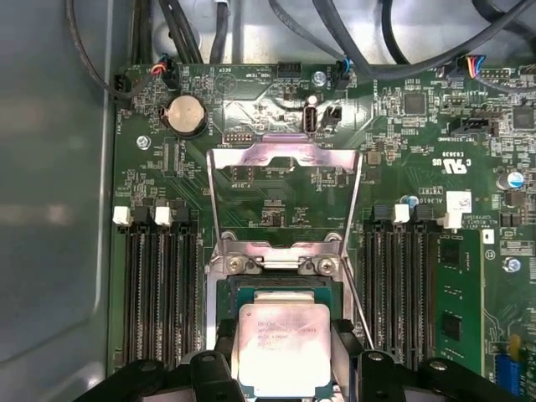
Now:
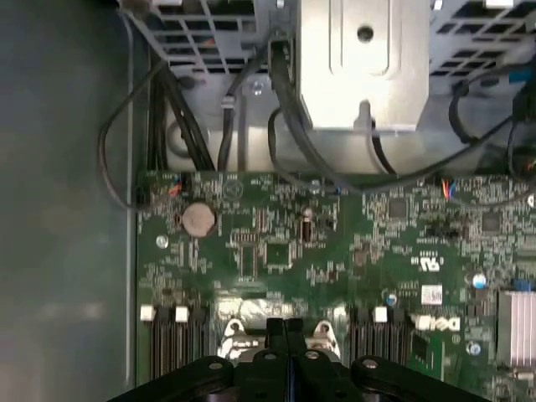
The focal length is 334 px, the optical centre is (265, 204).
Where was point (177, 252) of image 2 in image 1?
[161, 155]
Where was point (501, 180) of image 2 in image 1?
[532, 71]
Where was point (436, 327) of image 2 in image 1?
hidden
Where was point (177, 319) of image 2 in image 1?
[158, 221]
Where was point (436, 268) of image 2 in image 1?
[463, 170]
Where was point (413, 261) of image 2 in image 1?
[435, 163]
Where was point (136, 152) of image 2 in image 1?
[118, 44]
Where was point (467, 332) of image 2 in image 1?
[503, 247]
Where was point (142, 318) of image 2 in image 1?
[116, 222]
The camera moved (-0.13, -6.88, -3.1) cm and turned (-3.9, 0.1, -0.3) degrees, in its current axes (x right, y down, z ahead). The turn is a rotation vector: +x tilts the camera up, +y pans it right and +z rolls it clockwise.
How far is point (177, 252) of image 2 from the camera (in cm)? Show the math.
Match in image 1: (161, 155)
Lens distortion: small
With the camera's turn undone = (161, 155) rotated by (3.9, -0.1, 0.3) degrees = (159, 131)
Disparity in y = 131 − 252 = -121 px
Pixels from centre = 131 − 204 = -73 px
Depth = (focal length × move down − pixels from centre × move ahead) / disparity = (334 × (-6.88) − (-73) × (-3.1)) / (-121) = (-2297.92 − 226.3) / (-121) = -2524.22 / (-121) = 20.9 cm
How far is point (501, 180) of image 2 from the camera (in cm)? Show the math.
Match in image 1: (532, 71)
Lens distortion: small
With the camera's turn undone = (532, 71) rotated by (3.9, -0.1, 0.3) degrees = (540, 46)
Disparity in y = 46 − 180 = -134 px
Pixels from centre = 46 − 204 = -158 px
Depth = (focal length × move down − pixels from centre × move ahead) / disparity = (334 × (-6.88) − (-158) × (-3.1)) / (-134) = (-2297.92 − 489.8) / (-134) = -2787.72 / (-134) = 20.8 cm
